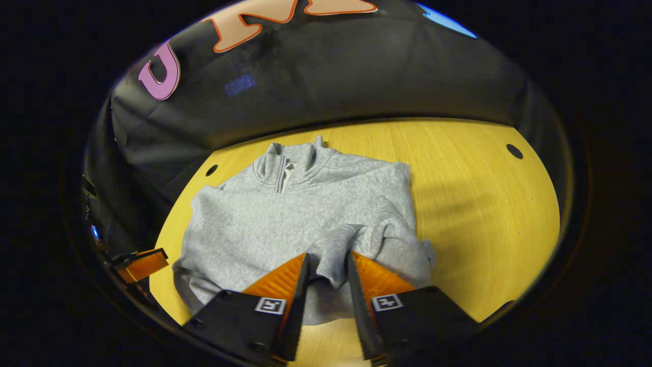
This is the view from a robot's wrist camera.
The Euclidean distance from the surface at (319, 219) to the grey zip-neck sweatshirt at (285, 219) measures 1.9 inches.
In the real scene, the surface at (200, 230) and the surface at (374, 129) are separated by 15.7 inches, point to point.
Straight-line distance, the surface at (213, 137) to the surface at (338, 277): 21.9 inches.
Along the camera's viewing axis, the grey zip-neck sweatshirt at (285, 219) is 8.3 inches out.
